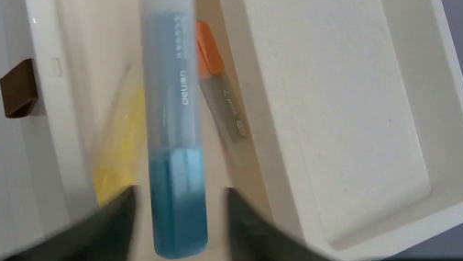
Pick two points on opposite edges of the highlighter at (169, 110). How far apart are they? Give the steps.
Actual size ≈ 2.1 cm
Edges: (146, 112), (199, 109)
Size in pixels = √((199 − 146)² + (112 − 109)²) = 53 px
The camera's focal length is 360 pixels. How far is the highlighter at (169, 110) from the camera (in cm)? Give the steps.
Depth = focal length × actual size ÷ size in pixels = 360 × 2.1 ÷ 53 = 14.3 cm
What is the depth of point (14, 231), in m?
0.336
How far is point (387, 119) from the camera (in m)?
0.282
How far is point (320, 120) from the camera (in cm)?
23.3
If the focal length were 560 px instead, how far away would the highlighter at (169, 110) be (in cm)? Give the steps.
Depth = focal length × actual size ÷ size in pixels = 560 × 2.1 ÷ 53 = 22.2 cm
